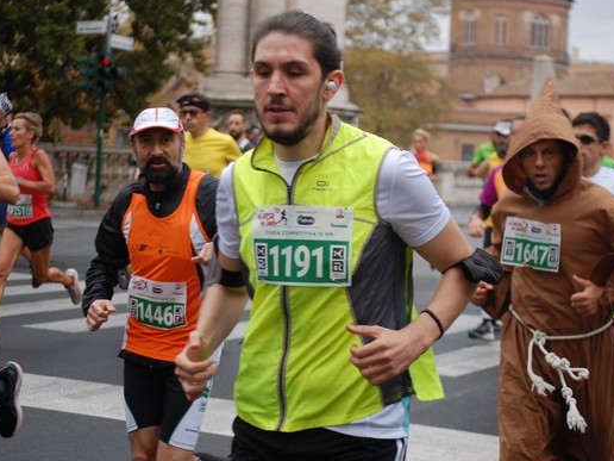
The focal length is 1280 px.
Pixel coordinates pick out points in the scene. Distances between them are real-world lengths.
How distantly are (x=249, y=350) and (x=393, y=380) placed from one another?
0.44 m

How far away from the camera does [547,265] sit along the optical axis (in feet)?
19.8

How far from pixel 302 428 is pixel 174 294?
197cm

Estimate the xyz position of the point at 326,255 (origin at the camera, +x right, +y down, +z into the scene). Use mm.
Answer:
(56, 71, 3643)

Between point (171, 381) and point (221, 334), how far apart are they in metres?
1.52

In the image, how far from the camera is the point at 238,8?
100.0ft

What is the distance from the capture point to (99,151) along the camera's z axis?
28964 millimetres

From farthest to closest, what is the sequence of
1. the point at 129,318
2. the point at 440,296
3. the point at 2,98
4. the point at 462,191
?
1. the point at 462,191
2. the point at 2,98
3. the point at 129,318
4. the point at 440,296

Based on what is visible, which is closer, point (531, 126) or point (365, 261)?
point (365, 261)

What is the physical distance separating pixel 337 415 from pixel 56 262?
14752 mm

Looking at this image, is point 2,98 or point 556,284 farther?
point 2,98

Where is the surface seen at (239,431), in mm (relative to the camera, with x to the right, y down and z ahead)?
(-199, 596, 3780)

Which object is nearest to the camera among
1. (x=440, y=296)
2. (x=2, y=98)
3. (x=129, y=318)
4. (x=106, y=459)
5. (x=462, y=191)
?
(x=440, y=296)

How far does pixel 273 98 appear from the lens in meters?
3.48

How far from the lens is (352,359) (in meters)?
3.32

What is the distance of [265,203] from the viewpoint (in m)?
3.74

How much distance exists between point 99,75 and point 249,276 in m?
23.7

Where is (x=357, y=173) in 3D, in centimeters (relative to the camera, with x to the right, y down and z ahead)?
(14, -16, 365)

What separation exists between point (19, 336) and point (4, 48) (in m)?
9.55

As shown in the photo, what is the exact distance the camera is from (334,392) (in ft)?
11.8

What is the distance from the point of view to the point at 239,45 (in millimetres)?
30716

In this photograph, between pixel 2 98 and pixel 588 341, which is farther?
pixel 2 98

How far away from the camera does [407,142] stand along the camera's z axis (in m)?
73.1
